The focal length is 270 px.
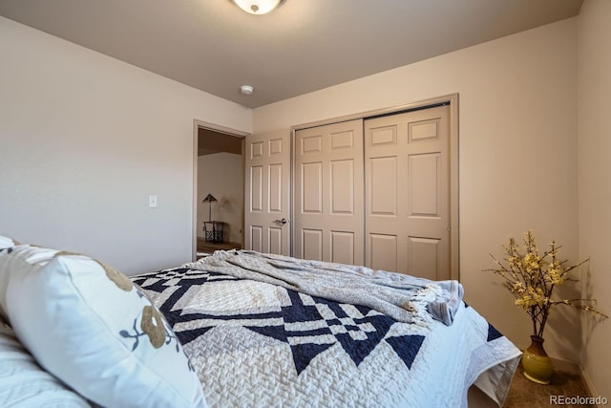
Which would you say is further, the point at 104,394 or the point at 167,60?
the point at 167,60

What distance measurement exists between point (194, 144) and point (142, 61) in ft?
2.87

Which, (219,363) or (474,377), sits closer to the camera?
(219,363)

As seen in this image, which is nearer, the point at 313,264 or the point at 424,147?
the point at 313,264

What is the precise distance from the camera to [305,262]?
192 cm

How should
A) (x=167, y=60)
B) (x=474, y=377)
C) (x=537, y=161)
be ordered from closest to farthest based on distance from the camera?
(x=474, y=377)
(x=537, y=161)
(x=167, y=60)

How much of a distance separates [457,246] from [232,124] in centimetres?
288

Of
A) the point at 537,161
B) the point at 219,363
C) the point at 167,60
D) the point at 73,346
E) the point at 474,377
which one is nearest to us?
the point at 73,346

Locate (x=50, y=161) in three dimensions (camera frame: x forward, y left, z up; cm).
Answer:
(211, 198, 33)

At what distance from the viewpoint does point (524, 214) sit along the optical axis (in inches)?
81.9

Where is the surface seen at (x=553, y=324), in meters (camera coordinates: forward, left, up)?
(1.98, -1.81, -0.88)

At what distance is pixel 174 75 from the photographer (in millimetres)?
2789

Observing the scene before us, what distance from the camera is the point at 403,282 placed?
4.93ft

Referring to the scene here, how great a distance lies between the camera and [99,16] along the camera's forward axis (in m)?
1.91

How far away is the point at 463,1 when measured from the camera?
5.80 ft

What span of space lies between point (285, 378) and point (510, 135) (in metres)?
2.40

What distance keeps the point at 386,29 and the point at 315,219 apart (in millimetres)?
1931

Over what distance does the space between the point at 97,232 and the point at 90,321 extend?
2.39m

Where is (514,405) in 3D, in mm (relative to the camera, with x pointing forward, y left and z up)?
(1605, -1233, -1191)

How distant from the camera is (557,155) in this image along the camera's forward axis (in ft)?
6.47

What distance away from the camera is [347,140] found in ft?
9.70

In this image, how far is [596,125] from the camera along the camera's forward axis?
1598mm

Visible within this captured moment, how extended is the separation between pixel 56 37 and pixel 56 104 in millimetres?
529
